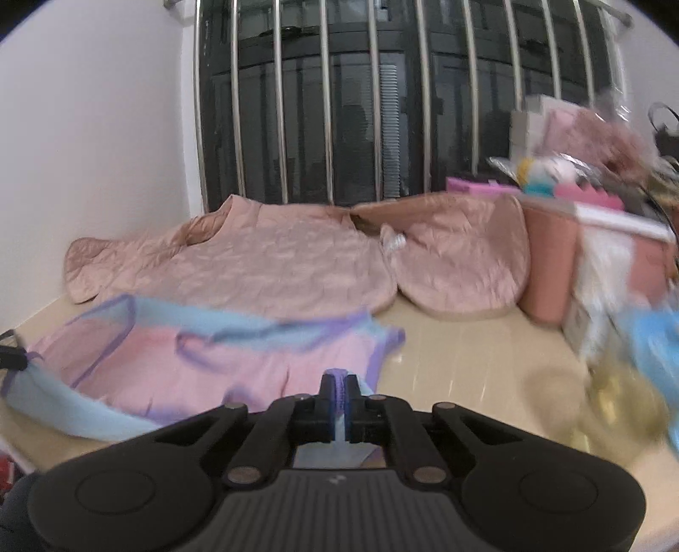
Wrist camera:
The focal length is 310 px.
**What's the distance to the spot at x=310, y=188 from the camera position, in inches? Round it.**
About 35 in

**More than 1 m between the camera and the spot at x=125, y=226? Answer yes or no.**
No

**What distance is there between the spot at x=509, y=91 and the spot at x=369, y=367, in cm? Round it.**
About 87 cm

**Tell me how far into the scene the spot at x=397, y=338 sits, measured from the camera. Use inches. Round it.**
About 13 in

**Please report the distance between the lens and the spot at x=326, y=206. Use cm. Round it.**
About 83 cm

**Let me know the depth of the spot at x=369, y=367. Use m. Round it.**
About 0.29 m

